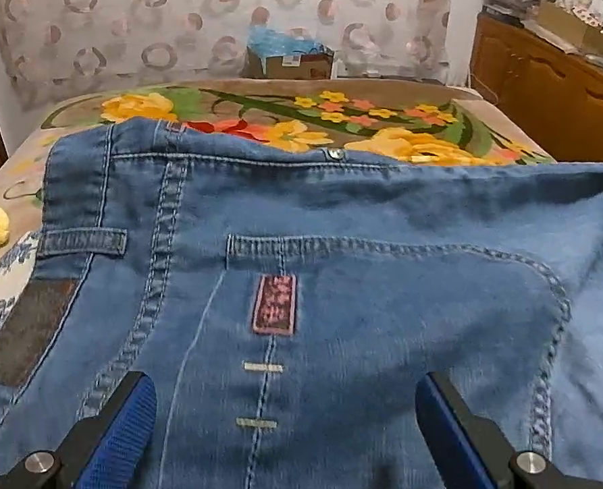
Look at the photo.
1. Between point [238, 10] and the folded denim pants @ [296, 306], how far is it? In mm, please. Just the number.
1780
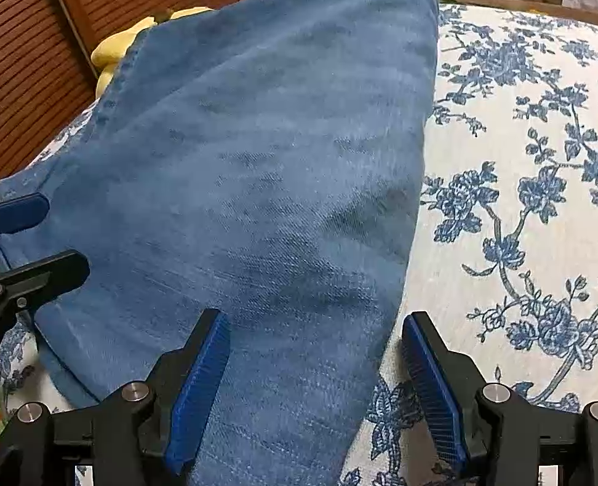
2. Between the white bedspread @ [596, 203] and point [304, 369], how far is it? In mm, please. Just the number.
119
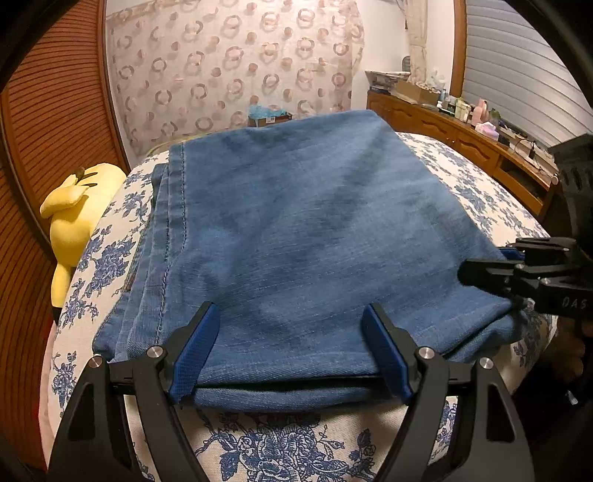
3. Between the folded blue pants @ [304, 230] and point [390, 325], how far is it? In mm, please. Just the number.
76
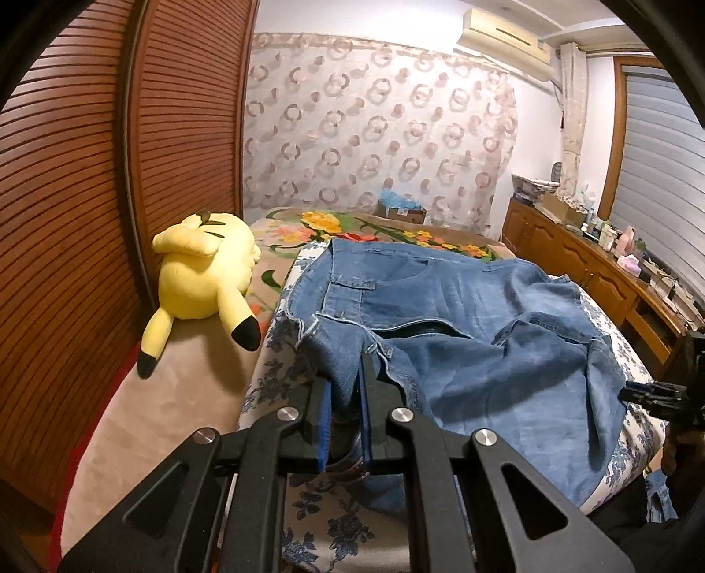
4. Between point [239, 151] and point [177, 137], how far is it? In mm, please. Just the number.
483
